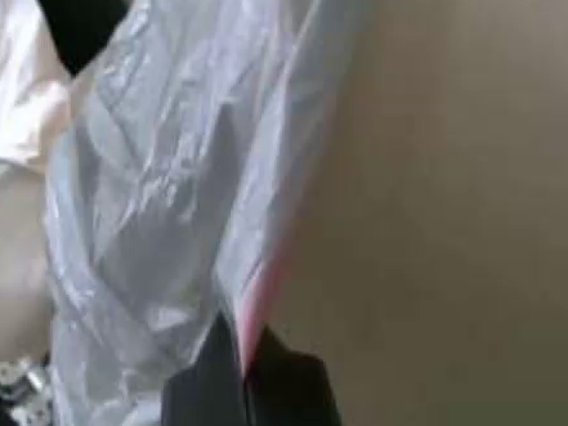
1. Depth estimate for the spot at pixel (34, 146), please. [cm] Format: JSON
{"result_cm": 67.3}
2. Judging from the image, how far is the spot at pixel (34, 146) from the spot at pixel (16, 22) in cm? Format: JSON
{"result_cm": 15.4}
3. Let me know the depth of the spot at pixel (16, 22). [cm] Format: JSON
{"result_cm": 74.9}
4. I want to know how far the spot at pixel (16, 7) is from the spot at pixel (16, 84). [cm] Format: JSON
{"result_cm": 7.6}
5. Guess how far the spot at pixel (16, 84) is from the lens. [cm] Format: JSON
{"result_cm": 73.6}
